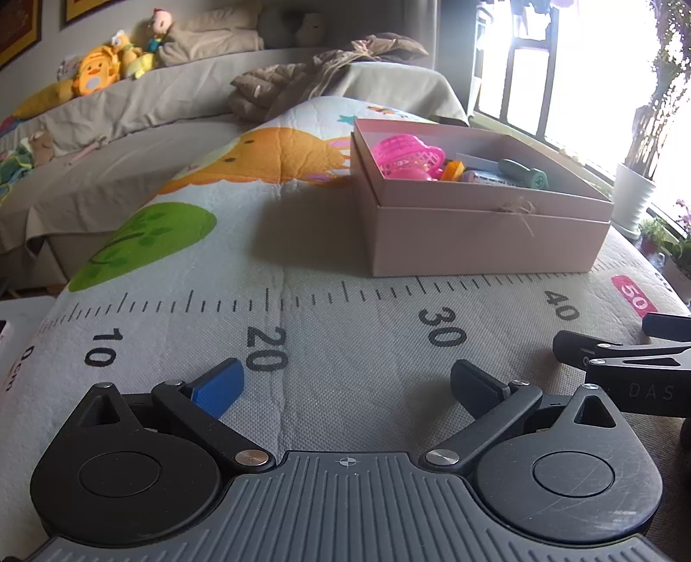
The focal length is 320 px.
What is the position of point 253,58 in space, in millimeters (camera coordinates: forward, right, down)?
(1065, -385, -947)

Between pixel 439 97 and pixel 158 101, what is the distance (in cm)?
117.3

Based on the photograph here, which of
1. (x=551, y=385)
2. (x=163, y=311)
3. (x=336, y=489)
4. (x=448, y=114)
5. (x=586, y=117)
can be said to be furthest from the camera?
(x=586, y=117)

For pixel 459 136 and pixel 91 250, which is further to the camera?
pixel 91 250

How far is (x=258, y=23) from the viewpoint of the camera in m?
1.033

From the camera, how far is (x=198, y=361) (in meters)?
0.153

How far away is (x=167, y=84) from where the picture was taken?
1043mm

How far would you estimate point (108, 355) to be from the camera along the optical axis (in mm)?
145

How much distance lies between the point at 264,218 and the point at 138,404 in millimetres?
216

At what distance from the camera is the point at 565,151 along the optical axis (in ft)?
6.793

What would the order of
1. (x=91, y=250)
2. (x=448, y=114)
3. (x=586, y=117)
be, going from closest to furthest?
(x=448, y=114) < (x=91, y=250) < (x=586, y=117)

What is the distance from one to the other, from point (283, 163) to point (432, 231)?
26.9 centimetres

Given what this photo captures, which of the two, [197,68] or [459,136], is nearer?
[459,136]

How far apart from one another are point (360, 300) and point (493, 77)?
13.258ft

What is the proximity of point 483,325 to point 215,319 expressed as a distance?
0.160 m

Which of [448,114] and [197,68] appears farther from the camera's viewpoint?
[197,68]

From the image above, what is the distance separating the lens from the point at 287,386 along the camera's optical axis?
149mm

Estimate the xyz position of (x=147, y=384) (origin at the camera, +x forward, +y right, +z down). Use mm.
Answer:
(137, -102, 50)

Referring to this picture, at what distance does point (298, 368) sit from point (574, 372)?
15.9 centimetres

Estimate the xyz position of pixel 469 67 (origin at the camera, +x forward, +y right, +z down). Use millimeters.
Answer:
(1090, 533, -942)

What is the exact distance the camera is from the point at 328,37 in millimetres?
1130

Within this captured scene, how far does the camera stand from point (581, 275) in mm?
223

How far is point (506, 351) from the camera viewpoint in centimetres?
16.6
